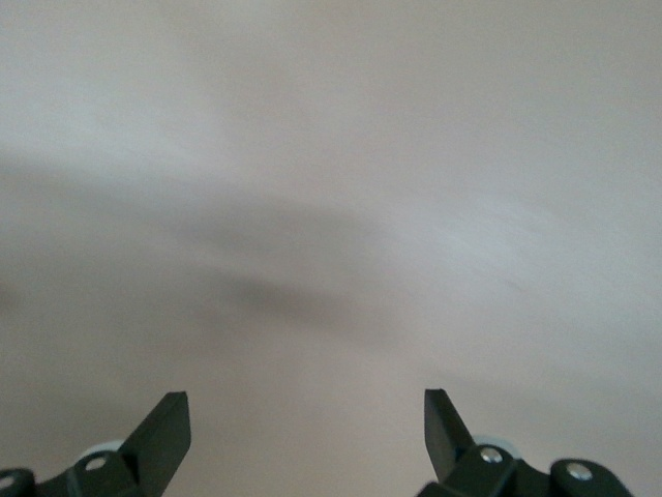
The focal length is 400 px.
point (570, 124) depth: 12.0 inches.
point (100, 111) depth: 13.2 inches.
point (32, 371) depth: 13.9 inches.
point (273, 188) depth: 12.9 inches.
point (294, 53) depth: 12.6 inches.
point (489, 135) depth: 12.3 inches.
